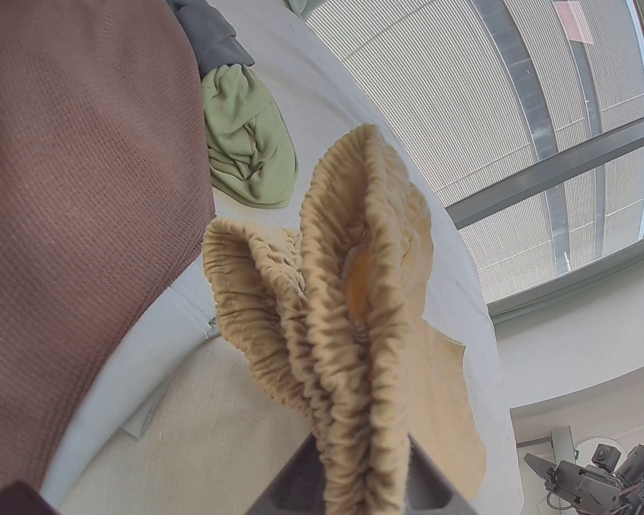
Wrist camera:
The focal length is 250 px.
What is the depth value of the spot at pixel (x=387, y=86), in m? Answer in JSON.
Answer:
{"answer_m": 1.03}
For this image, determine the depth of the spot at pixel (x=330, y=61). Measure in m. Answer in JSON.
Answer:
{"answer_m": 0.67}
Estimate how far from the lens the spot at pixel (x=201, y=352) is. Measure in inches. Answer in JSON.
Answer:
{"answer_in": 5}
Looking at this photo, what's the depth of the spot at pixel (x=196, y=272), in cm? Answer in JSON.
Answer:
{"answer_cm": 13}
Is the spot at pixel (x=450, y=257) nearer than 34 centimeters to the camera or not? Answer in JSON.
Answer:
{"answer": false}
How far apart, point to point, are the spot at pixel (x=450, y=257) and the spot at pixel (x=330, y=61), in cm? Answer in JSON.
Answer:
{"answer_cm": 73}
